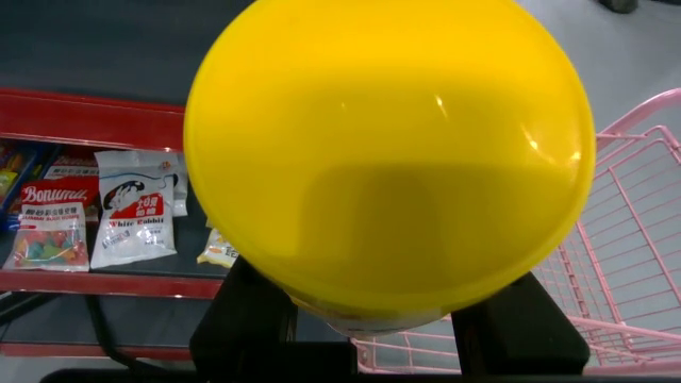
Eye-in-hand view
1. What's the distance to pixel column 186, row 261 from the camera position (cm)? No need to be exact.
63 centimetres
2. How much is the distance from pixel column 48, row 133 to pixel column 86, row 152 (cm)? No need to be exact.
51 centimetres
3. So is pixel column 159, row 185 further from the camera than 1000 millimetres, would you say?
No
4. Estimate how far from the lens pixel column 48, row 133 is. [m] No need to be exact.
0.28 metres
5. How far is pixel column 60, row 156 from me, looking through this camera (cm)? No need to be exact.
69 centimetres
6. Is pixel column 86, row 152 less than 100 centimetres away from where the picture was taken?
Yes
